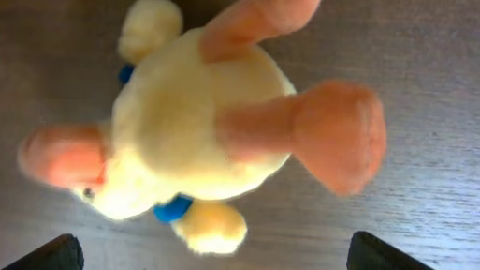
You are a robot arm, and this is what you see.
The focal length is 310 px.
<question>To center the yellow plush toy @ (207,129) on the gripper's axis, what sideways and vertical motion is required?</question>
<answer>left by 0.3 cm; up by 3.4 cm</answer>
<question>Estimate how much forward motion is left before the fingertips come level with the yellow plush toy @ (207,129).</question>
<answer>around 1.6 cm</answer>
